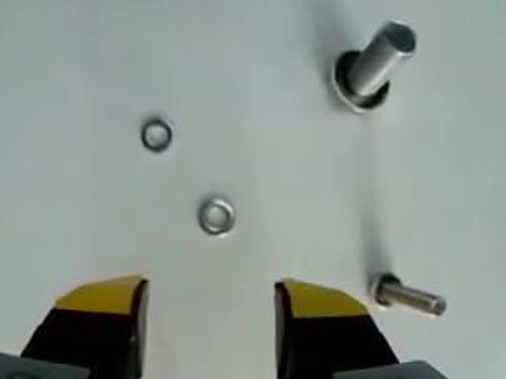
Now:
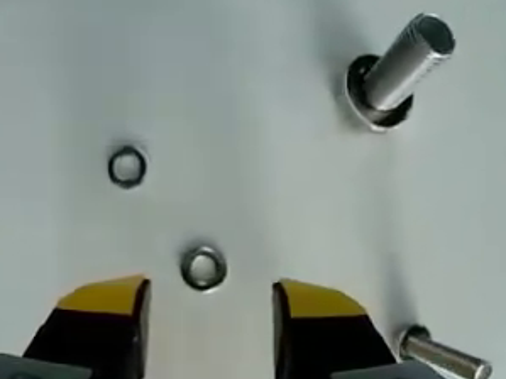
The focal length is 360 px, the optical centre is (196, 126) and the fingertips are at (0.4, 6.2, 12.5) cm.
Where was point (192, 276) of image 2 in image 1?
[207, 223]
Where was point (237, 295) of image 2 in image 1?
[242, 241]
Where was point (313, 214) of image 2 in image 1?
[305, 179]
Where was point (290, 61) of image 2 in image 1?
[289, 53]
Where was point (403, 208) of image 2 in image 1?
[379, 177]
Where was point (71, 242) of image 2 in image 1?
[103, 211]
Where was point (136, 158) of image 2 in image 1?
[163, 128]
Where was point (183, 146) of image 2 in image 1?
[201, 120]
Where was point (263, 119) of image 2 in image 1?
[266, 100]
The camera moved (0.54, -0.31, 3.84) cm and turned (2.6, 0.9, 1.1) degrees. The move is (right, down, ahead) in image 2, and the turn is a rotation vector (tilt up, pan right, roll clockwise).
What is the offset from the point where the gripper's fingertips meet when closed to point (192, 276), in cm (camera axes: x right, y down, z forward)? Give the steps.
In image 1: (207, 223)
Lens distortion: too large to triangulate
Depth: about 13.9 cm
Right of the camera: about -0.2 cm
Down from the camera: about 6.2 cm
Offset = (right, down, depth) - fingertips = (-0.2, 6.2, 13.9) - (0.4, 6.2, 12.5) = (-0.6, 0.0, 1.4) cm
Between the fingers? maybe
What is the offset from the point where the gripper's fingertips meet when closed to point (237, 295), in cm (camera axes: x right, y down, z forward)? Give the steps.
In image 1: (242, 241)
Lens distortion: too large to triangulate
Depth: about 13.6 cm
Right of the camera: about 1.7 cm
Down from the camera: about 7.0 cm
Offset = (right, down, depth) - fingertips = (1.7, 7.0, 13.6) - (0.4, 6.2, 12.5) = (1.3, 0.8, 1.1) cm
Between the fingers? maybe
